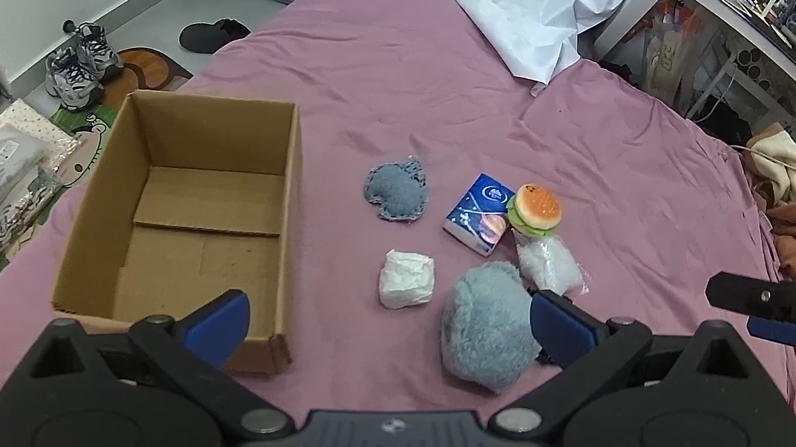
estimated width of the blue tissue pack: 50 millimetres
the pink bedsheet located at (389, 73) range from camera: 541 millimetres
